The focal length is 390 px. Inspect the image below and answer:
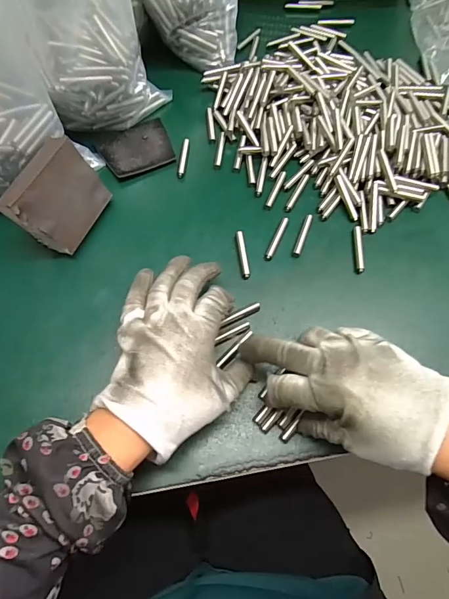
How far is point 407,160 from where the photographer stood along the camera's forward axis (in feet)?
1.306

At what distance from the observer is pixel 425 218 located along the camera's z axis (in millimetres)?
393

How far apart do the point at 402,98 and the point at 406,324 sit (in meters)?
0.276

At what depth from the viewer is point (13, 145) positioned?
326mm

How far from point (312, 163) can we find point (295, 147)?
0.027 metres

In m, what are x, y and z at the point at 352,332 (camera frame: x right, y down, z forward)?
(0.096, 0.024, 0.288)

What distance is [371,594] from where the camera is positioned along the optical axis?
15.02 inches

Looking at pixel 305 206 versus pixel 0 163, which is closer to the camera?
pixel 0 163

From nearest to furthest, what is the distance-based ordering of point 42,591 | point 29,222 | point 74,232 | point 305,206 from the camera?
point 42,591, point 29,222, point 74,232, point 305,206

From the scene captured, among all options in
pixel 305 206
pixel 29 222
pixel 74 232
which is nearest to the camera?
pixel 29 222

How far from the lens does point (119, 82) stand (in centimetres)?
37.9

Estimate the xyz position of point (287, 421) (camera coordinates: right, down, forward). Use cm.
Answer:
(4.9, 9.5, 30.0)

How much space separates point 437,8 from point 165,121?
415 millimetres

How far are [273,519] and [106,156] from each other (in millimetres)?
418

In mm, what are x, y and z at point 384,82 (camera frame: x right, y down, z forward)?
(192, -260, 462)

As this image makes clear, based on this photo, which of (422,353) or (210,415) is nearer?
(210,415)

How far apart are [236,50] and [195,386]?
1.438ft

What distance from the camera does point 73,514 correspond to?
21.7cm

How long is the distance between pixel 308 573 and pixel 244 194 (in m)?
0.378

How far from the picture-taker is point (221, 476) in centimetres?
29.0

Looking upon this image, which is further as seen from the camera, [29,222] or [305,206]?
[305,206]

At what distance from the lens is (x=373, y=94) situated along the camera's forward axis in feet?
1.499

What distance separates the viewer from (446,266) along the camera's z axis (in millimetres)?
371
